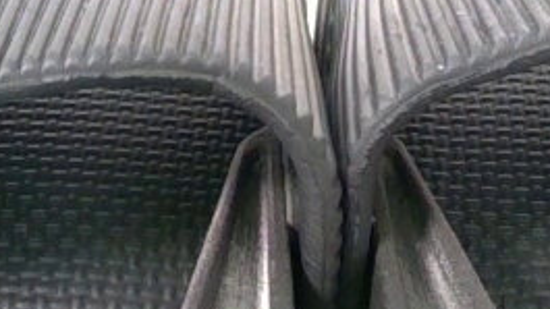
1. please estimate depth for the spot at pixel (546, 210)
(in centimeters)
12.7 centimeters
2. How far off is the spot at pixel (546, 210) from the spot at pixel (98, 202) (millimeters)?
84 millimeters
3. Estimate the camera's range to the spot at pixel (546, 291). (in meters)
0.118 meters
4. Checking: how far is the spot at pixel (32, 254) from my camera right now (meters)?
0.116 meters
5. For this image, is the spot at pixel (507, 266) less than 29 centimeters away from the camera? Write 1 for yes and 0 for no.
1
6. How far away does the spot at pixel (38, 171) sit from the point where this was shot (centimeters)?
12.7 centimeters
